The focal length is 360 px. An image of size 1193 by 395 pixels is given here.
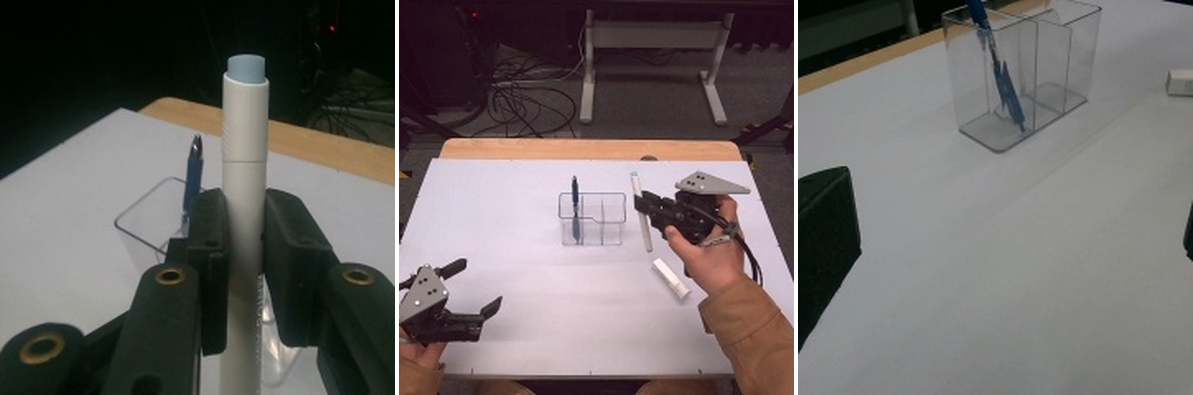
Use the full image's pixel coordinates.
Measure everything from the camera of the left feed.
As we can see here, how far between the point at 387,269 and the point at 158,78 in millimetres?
1316

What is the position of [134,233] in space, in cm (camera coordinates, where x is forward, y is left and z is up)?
(25.9, 4.5, -2.5)

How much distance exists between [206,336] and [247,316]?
0.98 inches

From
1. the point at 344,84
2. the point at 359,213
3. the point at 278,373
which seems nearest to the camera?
the point at 278,373

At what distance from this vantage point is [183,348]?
0.158ft

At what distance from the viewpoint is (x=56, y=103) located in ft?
3.834

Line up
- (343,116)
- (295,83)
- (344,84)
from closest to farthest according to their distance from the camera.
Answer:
(295,83)
(343,116)
(344,84)

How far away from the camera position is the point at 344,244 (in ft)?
1.079

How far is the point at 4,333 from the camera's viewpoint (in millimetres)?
320

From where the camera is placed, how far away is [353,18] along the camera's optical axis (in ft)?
5.966

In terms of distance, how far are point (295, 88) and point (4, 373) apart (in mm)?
1760

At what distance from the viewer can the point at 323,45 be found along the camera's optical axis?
185.6 centimetres

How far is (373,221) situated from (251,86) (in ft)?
1.015

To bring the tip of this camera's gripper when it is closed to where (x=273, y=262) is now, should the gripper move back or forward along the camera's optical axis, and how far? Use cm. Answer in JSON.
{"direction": "back", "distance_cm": 3.2}

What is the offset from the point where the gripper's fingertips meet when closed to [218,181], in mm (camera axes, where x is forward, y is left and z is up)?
(323, -14, 26)

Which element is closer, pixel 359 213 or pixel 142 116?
pixel 359 213

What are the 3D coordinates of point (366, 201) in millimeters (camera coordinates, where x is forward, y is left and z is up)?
(366, -175, -4)

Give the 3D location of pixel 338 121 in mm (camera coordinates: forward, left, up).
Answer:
(1767, -704, 383)

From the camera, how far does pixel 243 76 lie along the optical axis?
0.083m

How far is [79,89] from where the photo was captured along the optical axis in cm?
121.7

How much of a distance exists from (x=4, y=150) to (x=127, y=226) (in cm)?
100.1

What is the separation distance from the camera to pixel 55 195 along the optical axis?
1.543 feet

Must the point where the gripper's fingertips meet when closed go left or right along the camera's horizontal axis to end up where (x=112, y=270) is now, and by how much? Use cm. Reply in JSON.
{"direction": "left", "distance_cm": 9.5}

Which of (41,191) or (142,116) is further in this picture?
(142,116)

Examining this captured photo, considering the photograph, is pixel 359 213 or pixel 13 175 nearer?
pixel 359 213

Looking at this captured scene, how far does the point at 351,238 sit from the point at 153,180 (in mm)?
245

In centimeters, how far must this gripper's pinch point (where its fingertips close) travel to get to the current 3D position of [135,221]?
16.0
